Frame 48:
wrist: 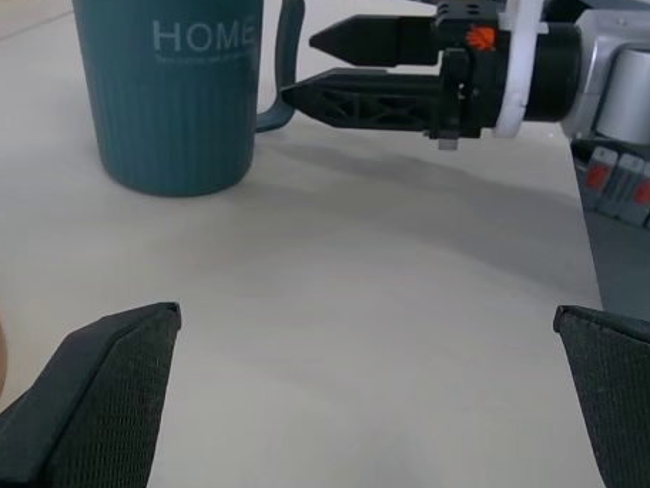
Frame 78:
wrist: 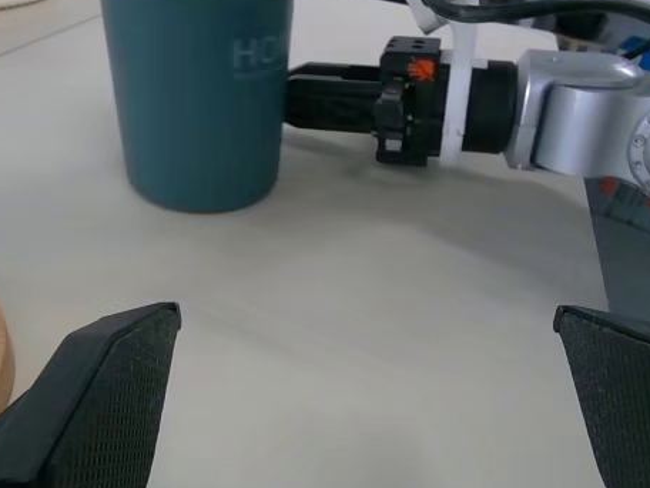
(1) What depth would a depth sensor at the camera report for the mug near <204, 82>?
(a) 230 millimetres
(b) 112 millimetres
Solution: (a)
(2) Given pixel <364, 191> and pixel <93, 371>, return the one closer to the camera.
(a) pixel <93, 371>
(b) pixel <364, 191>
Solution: (a)
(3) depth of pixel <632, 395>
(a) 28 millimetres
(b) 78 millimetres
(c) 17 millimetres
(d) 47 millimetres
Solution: (b)
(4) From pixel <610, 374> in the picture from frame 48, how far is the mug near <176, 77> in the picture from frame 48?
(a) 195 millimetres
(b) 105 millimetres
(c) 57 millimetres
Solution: (a)
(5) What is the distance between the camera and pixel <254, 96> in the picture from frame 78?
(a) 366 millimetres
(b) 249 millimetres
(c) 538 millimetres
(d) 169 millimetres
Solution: (b)
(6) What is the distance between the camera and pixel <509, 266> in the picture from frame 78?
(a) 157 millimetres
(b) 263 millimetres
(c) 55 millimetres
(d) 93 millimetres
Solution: (b)
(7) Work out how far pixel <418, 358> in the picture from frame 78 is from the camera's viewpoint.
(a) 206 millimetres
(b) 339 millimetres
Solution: (a)
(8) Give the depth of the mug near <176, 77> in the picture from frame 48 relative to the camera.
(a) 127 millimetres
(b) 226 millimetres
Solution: (b)
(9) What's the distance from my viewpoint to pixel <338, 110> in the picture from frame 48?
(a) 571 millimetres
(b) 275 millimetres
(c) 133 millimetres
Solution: (b)
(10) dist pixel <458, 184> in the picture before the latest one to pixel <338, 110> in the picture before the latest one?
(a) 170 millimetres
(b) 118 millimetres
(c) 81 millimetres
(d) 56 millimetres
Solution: (c)
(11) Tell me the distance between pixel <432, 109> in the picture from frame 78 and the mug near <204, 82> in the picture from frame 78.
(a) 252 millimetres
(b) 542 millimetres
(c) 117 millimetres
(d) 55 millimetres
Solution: (c)
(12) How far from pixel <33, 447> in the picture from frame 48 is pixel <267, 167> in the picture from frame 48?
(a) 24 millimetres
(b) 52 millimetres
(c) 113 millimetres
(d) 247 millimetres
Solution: (d)
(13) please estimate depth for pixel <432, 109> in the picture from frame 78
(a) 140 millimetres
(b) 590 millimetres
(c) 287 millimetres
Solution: (c)
